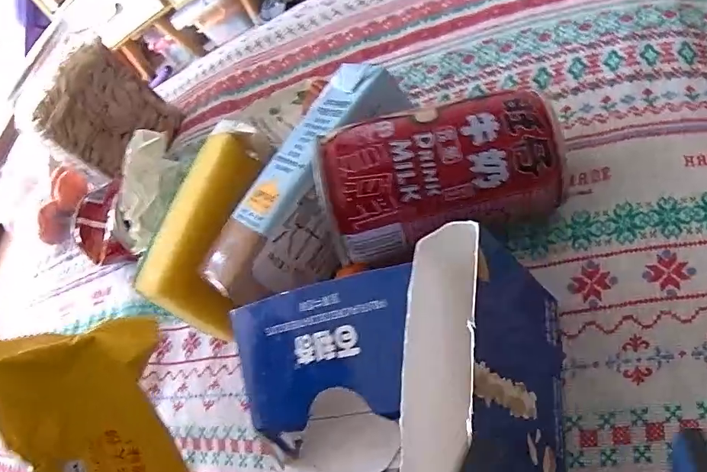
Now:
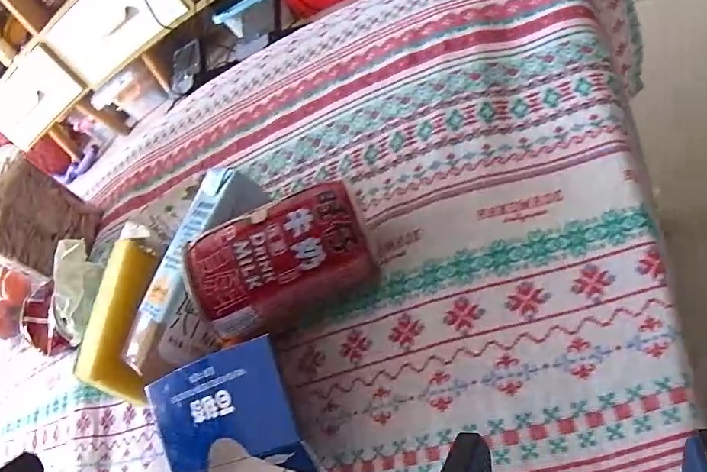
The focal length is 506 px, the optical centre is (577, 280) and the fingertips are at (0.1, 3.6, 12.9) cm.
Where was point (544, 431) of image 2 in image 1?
out of view
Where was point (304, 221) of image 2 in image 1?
[488, 129]
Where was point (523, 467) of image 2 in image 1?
out of view
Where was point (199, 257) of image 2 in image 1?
[340, 152]
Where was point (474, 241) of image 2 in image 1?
[680, 190]
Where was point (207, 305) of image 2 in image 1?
[341, 213]
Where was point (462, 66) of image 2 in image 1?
[652, 1]
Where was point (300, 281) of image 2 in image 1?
[470, 201]
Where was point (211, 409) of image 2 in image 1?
[325, 348]
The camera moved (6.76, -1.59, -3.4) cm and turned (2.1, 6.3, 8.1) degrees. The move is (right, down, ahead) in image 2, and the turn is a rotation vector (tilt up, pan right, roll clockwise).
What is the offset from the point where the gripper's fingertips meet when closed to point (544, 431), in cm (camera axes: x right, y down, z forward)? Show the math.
In image 1: out of view, so can't triangulate
Depth ≈ 20.2 cm
Right of the camera ≈ -1.3 cm
Down from the camera ≈ 6.2 cm
Offset = (right, down, depth) − fingertips = (-1.3, 6.2, 20.2) − (0.1, 3.6, 12.9) = (-1.4, 2.6, 7.3) cm
If I closed now, would that point be between the fingertips? no
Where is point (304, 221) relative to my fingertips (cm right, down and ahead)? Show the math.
In image 1: (488, 129)
Lens distortion: too large to triangulate
Depth ≈ 21.3 cm
Right of the camera ≈ -12.9 cm
Down from the camera ≈ -2.7 cm
Offset = (right, down, depth) − fingertips = (-12.9, -2.7, 21.3) − (0.1, 3.6, 12.9) = (-13.0, -6.3, 8.4) cm
If I closed now, would that point be between the fingertips? no
